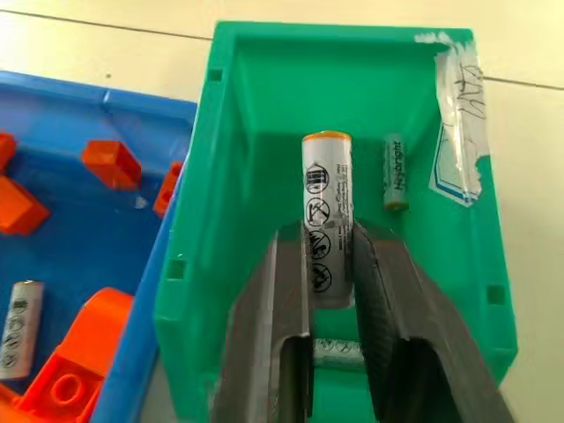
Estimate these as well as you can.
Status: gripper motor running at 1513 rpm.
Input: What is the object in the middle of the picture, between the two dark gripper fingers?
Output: a battery
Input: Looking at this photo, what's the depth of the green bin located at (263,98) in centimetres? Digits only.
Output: 19.5
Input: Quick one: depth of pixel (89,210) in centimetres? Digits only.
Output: 21.0
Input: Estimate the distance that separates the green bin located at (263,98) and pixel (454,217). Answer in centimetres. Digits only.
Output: 11.7
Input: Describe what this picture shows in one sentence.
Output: A gripper holds a white battery with an orange end over a green bin with more batteries in it, beside a blue bin with orange-red blocks and another battery.
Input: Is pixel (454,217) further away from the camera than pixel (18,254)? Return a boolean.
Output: false
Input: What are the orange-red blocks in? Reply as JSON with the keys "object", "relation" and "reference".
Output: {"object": "orange-red blocks", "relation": "in", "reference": "blue bin"}
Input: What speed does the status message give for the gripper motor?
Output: The gripper motor is running at 1513 rpm.
